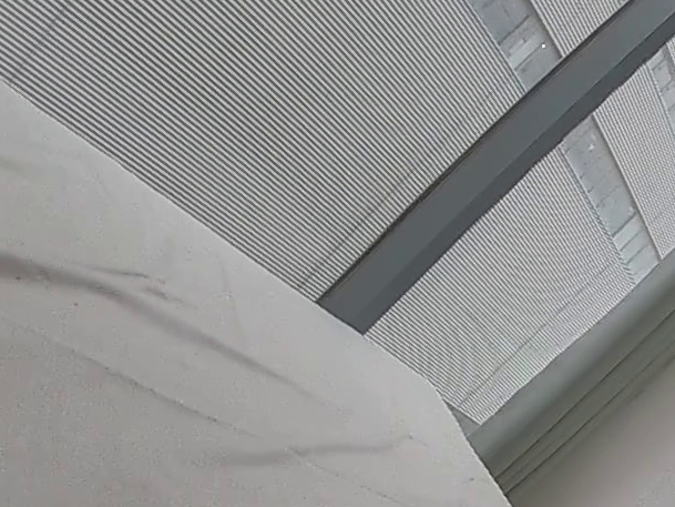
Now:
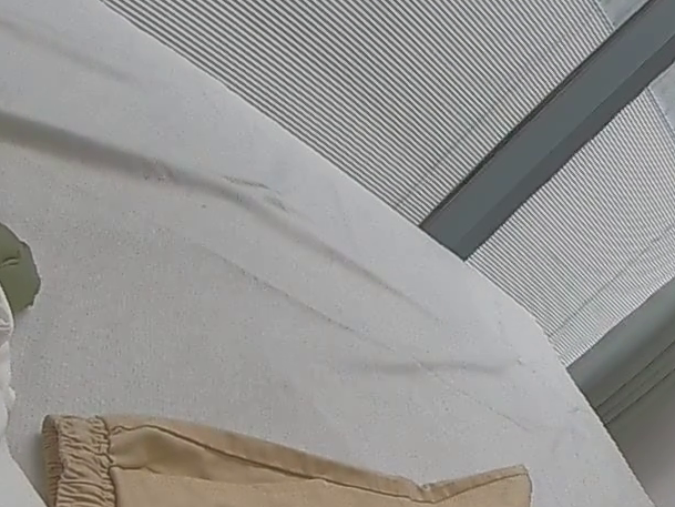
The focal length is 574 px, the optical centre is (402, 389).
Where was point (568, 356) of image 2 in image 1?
[476, 419]
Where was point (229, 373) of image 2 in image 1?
[84, 476]
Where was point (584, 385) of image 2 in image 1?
[488, 449]
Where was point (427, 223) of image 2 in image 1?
[329, 293]
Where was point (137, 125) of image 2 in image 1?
[18, 221]
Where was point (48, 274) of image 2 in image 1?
out of view
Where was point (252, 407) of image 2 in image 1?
out of view
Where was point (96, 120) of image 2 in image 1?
out of view
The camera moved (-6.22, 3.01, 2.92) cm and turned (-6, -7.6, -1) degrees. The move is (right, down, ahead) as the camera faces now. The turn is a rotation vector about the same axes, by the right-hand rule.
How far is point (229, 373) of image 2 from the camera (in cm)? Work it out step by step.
In image 1: (84, 476)
Lens distortion: too large to triangulate
Depth by eye ≈ 39.8 cm
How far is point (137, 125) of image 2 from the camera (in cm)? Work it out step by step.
In image 1: (18, 221)
Lens distortion: too large to triangulate
Depth by eye ≈ 54.0 cm
